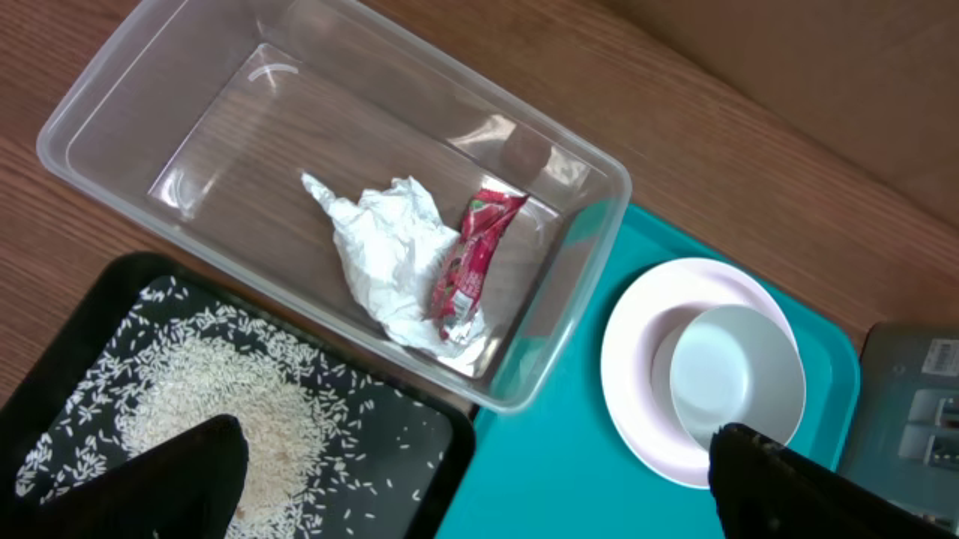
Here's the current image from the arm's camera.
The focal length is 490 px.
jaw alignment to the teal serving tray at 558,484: Right 2.4 inches, then down 9.8 inches.
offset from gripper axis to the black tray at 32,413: Left 11.6 inches, then down 5.9 inches.
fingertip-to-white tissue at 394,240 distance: 10.4 inches.
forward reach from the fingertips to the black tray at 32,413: 6.7 inches.
